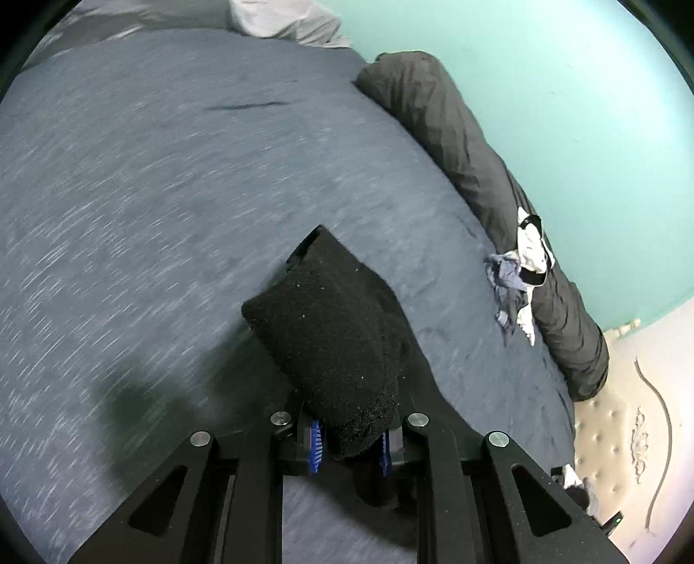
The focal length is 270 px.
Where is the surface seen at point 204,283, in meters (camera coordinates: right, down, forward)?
(-0.110, -0.008, 0.182)

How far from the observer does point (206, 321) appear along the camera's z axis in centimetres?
17.4

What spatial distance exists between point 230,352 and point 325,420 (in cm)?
13.4

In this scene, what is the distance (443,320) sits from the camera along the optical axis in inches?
15.71

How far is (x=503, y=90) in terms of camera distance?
663mm

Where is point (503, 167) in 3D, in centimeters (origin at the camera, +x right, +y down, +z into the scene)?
(56.7, -46.5, 76.9)

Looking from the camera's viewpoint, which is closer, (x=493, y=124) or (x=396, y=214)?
(x=396, y=214)

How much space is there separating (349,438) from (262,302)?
5.1 cm

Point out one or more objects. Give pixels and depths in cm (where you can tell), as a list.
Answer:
- teal wall [564,87]
- blue-grey bedspread [152,195]: 16.9 cm
- cream tufted headboard [616,425]
- black garment [330,330]
- rolled dark grey duvet [469,161]: 67.1 cm

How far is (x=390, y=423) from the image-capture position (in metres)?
0.070

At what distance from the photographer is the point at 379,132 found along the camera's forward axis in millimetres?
558

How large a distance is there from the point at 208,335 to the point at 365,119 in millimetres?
605

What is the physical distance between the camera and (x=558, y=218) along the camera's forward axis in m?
0.859

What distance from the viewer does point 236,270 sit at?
0.206 metres

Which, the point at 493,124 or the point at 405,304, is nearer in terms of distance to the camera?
the point at 405,304

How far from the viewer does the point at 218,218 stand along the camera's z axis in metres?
0.210

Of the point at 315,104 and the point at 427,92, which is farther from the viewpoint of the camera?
the point at 427,92

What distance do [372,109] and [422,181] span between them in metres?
0.261
